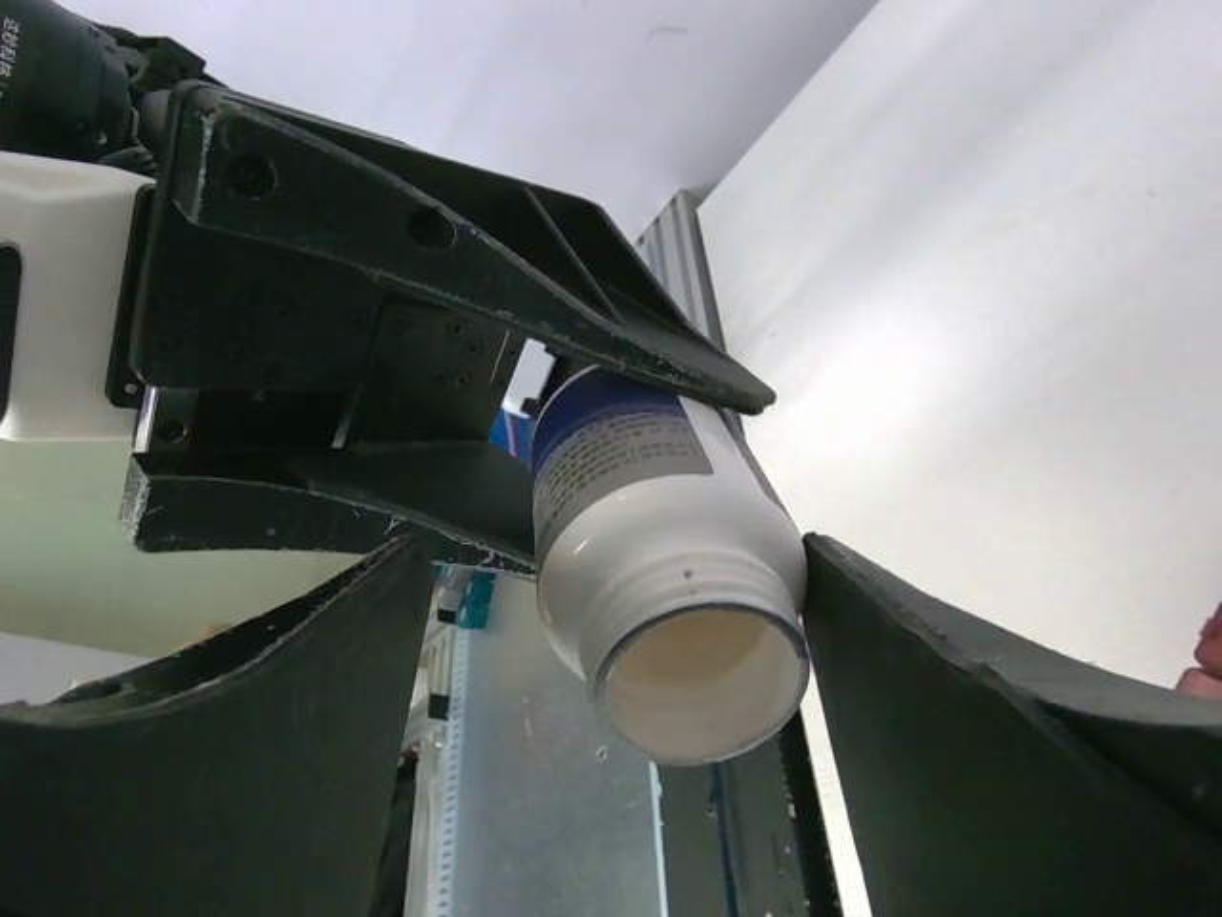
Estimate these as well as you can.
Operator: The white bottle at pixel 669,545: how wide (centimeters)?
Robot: 4.7 cm.
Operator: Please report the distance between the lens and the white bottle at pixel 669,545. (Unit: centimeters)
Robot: 11.9 cm.
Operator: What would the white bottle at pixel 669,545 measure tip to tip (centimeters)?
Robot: 7.1 cm.
